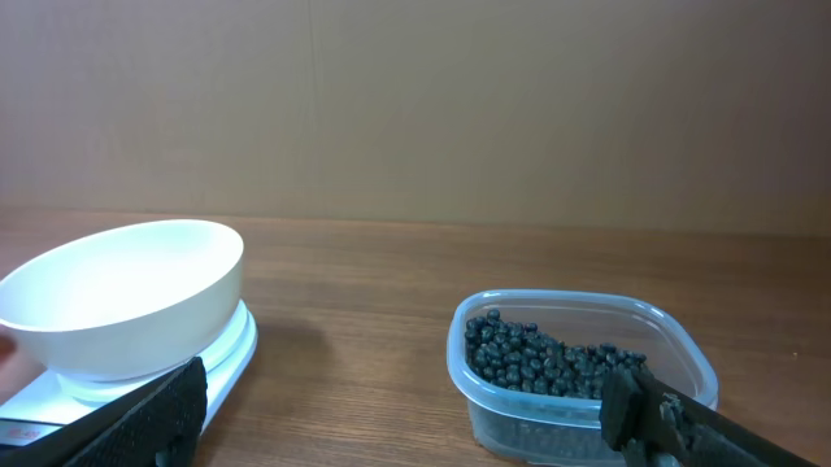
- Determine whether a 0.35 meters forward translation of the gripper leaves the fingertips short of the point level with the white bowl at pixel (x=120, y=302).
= Nope.
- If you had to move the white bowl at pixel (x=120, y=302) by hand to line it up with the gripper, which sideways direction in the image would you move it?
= right
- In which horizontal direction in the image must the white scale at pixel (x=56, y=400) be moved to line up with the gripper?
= right
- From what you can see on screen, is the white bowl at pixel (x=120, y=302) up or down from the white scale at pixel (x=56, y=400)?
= up
